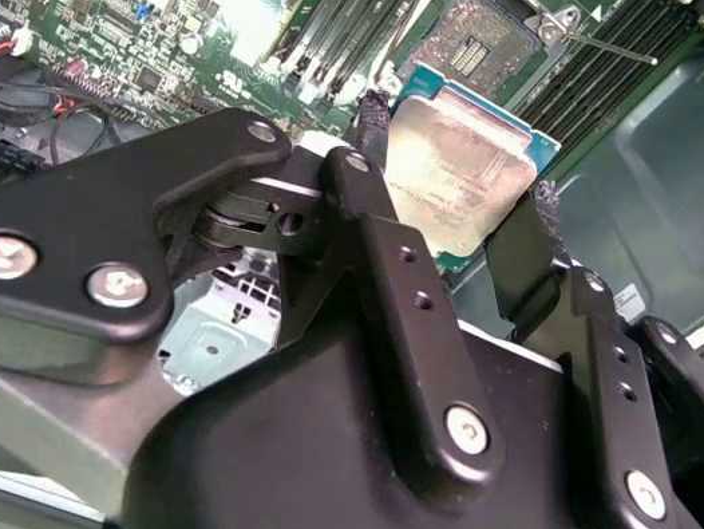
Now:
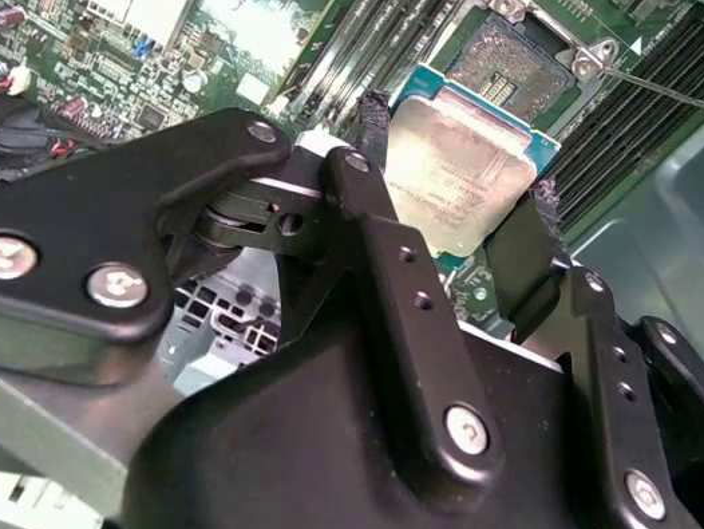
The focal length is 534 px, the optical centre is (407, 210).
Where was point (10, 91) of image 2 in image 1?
[13, 52]
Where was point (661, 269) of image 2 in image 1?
[620, 219]
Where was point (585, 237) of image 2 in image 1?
hidden
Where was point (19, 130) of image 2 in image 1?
[23, 87]
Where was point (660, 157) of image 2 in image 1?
[619, 116]
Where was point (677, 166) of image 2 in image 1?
[634, 125]
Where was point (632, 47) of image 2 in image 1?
[593, 14]
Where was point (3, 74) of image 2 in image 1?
[6, 35]
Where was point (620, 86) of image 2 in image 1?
[582, 50]
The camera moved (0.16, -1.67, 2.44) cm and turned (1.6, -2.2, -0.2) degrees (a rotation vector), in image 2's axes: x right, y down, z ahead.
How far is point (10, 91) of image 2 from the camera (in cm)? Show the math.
In image 1: (13, 52)
Lens distortion: small
Without the rotation = (13, 52) rotated by (-1.6, 2.2, 0.2) degrees = (47, 71)
Parallax in x = 47 - 10 = 37 px
Pixels from centre = 47 - 407 = -360 px
Depth = (focal length × move right - pixels from centre × move ahead) / parallax = (534 × 0.16 - (-360) × 2.44) / 37 = (85.44 - (-878.4)) / 37 = 963.84 / 37 = 26.0 cm
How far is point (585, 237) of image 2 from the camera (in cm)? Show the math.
In image 1: hidden, so can't triangulate
Depth by eye ≈ 28.8 cm
